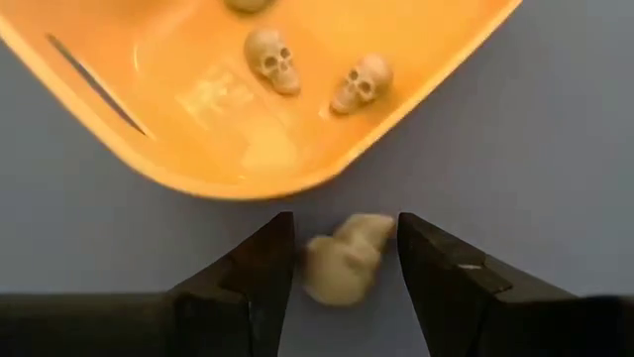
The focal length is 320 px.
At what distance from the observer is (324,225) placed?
11.0 centimetres

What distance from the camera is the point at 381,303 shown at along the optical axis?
0.106 metres

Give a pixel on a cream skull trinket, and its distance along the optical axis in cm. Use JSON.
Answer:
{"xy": [345, 255], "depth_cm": 9.6}

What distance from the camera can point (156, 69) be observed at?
4.50 inches

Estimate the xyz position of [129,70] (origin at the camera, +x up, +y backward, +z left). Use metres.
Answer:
(0.036, -0.109, 0.063)

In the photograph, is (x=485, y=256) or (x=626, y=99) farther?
(x=626, y=99)

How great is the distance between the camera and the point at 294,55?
0.120 metres

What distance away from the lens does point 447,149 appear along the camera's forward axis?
0.119 m

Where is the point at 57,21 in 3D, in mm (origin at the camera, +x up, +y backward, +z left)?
(40, -81, 66)

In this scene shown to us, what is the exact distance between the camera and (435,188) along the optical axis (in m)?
0.115

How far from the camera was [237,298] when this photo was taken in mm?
54

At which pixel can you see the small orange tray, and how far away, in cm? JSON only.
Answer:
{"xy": [257, 118], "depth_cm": 11.4}

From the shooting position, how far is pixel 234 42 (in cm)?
12.0

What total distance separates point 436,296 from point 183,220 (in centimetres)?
8.0

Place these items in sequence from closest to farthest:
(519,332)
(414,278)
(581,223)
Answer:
(519,332), (414,278), (581,223)

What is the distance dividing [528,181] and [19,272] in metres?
0.175

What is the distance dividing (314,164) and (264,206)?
0.022m

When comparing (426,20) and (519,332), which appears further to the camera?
(426,20)

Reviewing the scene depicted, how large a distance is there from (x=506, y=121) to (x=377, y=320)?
3.48 inches
